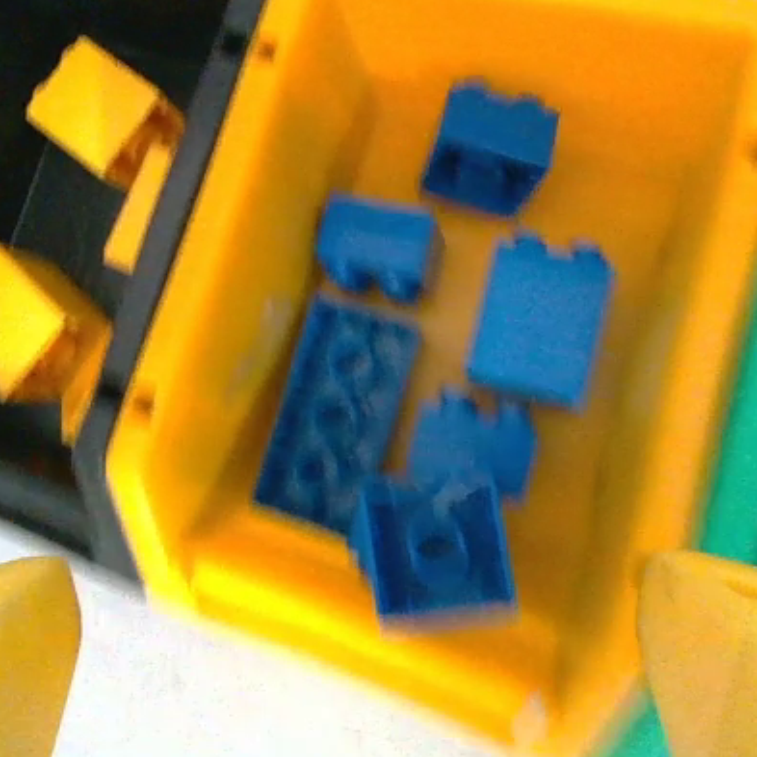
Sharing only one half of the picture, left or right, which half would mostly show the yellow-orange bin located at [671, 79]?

Right.

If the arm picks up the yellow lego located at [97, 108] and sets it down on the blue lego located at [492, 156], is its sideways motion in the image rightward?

Yes.

